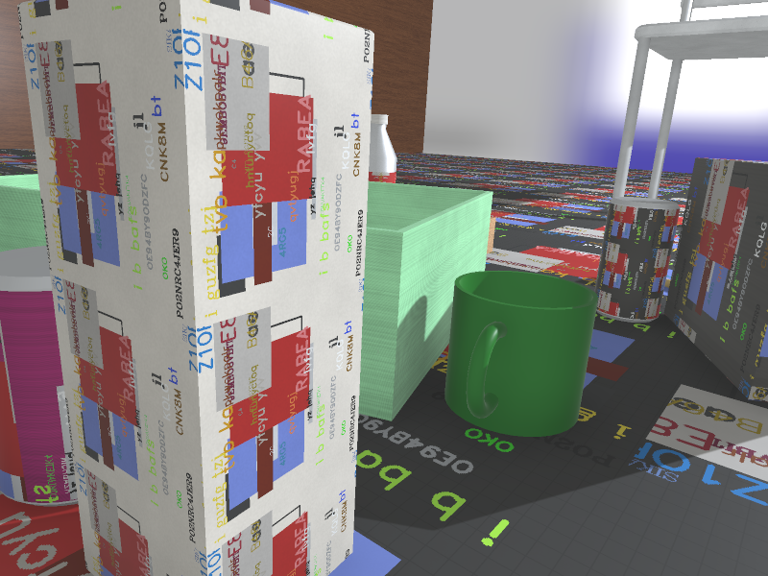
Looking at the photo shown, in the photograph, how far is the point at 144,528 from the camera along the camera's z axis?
180 mm

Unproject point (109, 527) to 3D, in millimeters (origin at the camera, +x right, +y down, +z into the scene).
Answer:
(-99, 86, 195)

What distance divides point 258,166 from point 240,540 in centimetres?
11.6

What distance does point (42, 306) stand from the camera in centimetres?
22.1

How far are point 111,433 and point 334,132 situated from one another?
12.3 centimetres

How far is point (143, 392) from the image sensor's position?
16.2 centimetres

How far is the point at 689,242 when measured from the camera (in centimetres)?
53.8

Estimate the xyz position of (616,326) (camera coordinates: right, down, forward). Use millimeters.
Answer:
(233, 39, 540)

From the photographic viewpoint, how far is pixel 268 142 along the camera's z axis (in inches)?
5.83

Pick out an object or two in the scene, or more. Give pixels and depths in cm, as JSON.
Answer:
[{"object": "box", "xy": [205, 275], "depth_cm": 14.0}, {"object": "mug", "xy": [522, 353], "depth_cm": 31.6}]

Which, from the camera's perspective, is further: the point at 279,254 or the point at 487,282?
the point at 487,282

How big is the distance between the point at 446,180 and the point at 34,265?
2.131 m

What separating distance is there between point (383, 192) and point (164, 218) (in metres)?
0.490

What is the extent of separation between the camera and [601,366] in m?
0.442

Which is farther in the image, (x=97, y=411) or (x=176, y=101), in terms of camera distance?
(x=97, y=411)

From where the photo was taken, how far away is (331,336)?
0.620 ft

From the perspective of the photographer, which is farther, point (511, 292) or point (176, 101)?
point (511, 292)

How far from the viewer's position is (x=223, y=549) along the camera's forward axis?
0.542 ft
